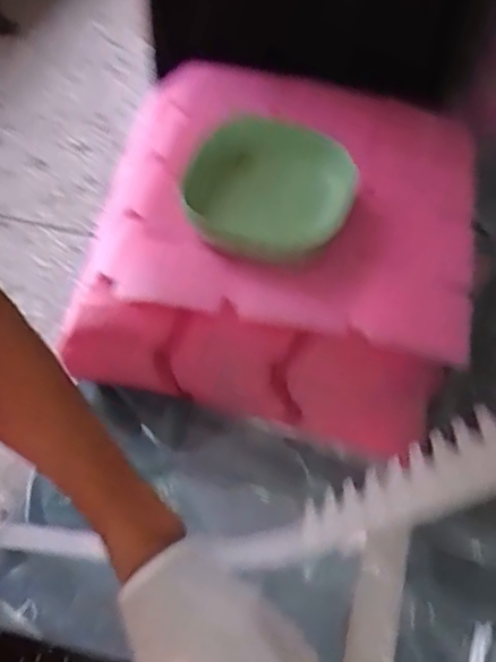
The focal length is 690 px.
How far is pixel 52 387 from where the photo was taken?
42.6 cm

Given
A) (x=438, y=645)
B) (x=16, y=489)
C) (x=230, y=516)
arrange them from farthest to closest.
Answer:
(x=16, y=489)
(x=230, y=516)
(x=438, y=645)

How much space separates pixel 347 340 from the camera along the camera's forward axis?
1.825ft

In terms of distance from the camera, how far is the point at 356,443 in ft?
1.98

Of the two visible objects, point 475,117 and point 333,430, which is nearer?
point 333,430

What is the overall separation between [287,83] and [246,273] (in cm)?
25.0

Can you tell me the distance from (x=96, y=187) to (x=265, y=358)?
51.76 inches

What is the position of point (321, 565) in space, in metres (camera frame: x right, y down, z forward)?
(0.059, 0.190, 0.548)

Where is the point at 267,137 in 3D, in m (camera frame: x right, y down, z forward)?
(0.018, -0.172, 0.631)

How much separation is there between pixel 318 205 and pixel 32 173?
4.510ft

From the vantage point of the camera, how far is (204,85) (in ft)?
2.45

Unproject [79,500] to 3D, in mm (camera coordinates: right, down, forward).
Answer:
(-103, 105, 419)

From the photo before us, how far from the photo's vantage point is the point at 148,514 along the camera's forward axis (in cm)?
41.8

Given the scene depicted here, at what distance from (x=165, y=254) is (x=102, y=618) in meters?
0.31

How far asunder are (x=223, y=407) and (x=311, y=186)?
21.3 centimetres

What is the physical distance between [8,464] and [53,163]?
85.2 cm

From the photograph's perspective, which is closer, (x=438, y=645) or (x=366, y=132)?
(x=438, y=645)

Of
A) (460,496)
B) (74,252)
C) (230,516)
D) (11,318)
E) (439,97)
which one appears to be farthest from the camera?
(74,252)

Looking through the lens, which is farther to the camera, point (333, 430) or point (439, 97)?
point (439, 97)

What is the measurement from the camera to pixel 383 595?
546 millimetres

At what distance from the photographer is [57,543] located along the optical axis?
1.779ft

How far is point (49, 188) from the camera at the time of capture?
1790 millimetres

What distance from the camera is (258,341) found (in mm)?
567
